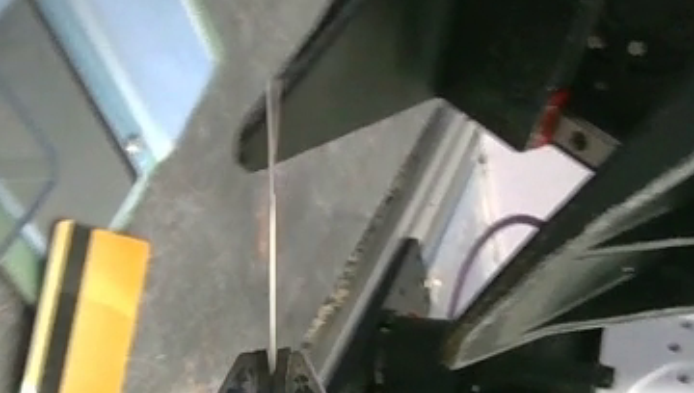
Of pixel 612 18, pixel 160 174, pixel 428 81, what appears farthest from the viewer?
pixel 160 174

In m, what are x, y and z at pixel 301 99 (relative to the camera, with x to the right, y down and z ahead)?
(-0.013, -0.026, 0.226)

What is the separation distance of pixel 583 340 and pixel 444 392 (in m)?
0.091

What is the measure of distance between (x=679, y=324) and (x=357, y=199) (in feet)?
0.664

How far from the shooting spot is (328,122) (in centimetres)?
23.9

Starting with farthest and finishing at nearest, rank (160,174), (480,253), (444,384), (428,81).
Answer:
(480,253), (444,384), (160,174), (428,81)

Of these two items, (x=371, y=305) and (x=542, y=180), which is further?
(x=542, y=180)

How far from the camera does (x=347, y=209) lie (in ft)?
1.728

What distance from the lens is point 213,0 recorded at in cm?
38.5

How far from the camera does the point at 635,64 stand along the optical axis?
0.234 metres

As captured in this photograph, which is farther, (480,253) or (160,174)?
(480,253)

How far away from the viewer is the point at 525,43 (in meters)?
0.243

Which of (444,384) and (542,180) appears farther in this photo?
(542,180)

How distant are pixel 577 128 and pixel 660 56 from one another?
0.030 meters

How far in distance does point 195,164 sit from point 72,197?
0.289ft

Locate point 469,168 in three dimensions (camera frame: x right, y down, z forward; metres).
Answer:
(0.108, -0.024, 0.766)

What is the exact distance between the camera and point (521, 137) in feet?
0.822

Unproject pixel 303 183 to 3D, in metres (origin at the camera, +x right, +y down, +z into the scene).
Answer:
(-0.025, -0.006, 0.469)

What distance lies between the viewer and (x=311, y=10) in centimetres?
48.0

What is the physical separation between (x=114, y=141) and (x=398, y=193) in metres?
0.323

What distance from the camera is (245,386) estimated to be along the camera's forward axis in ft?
0.388

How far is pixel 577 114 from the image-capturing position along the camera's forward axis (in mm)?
248

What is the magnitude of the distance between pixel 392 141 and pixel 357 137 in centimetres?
6.4
